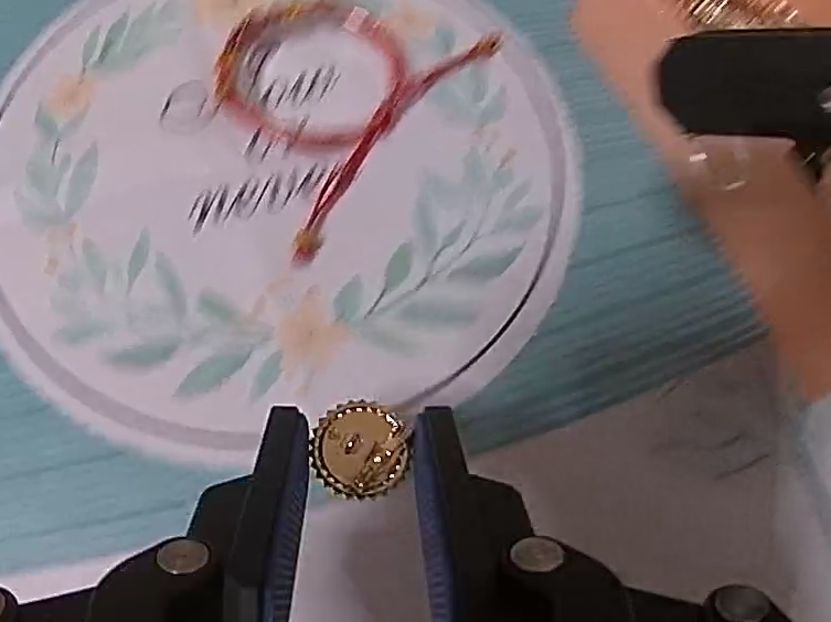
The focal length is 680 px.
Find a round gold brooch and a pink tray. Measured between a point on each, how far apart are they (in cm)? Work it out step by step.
Round gold brooch: at (362, 453), depth ≈ 12.6 cm
Pink tray: at (636, 23), depth ≈ 21.0 cm
Offset in the image plane ≈ 14.8 cm
Depth offset = 21.0 − 12.6 = 8.4 cm
Straight-line distance = √(offset in the image plane² + depth offset²) = √(14.8² + 8.4²) = 17.0 cm
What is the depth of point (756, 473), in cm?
16.9
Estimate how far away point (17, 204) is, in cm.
19.9
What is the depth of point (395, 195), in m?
0.21
